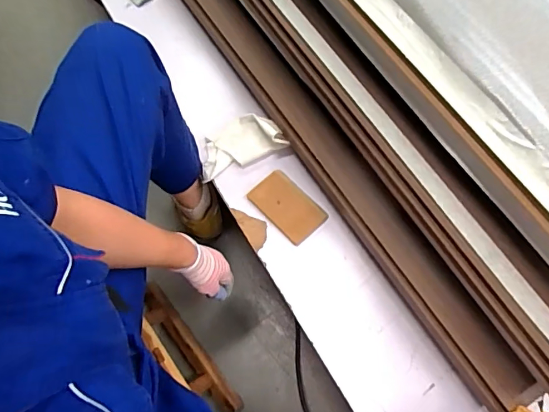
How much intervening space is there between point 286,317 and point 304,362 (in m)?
0.10

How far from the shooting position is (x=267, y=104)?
0.82 meters

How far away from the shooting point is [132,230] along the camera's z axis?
1.715 feet

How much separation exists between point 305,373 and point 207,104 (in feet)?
1.81

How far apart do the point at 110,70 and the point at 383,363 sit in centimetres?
56.7

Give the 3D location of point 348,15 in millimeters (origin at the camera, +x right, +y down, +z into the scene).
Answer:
(110, -281, 654)

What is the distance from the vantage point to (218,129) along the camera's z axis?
855mm

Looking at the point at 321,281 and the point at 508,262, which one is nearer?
the point at 508,262

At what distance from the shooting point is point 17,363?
258 mm

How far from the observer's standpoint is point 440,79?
0.56 metres

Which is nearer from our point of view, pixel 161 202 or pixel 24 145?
pixel 24 145

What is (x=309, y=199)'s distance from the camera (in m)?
0.76

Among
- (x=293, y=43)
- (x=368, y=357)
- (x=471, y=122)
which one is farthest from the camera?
(x=293, y=43)

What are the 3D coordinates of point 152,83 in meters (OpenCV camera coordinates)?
(-0.174, -0.175, 0.641)

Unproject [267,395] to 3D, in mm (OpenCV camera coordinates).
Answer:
(-13, 345, 810)

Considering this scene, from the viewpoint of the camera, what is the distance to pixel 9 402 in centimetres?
24.8

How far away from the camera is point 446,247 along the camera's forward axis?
23.22 inches

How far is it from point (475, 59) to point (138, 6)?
0.80 m

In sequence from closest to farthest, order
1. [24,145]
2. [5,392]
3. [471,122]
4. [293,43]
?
[5,392]
[24,145]
[471,122]
[293,43]

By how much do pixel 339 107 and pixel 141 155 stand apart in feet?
1.02

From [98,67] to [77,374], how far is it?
1.407 feet

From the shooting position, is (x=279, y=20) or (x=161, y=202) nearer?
(x=279, y=20)

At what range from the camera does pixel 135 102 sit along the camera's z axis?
62.6 centimetres
